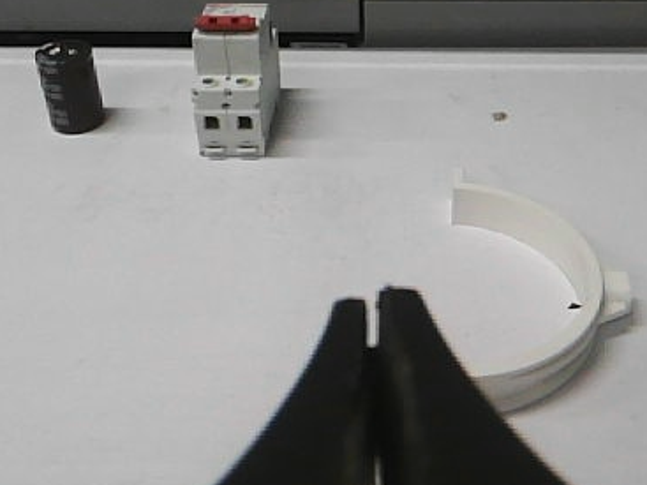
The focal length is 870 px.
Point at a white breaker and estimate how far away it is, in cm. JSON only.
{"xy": [237, 90], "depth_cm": 44.9}
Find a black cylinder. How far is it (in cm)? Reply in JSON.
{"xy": [67, 74], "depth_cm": 47.5}
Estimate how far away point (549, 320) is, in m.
0.362
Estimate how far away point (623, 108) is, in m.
0.510
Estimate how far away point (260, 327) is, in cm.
36.0
